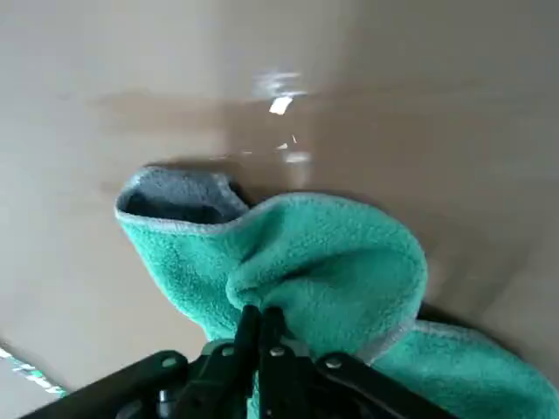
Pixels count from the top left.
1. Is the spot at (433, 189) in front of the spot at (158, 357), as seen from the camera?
no
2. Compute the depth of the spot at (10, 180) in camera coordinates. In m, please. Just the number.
0.176
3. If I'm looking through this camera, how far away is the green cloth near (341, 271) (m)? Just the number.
0.139
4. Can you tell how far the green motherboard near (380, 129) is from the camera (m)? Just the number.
can't see any green motherboard
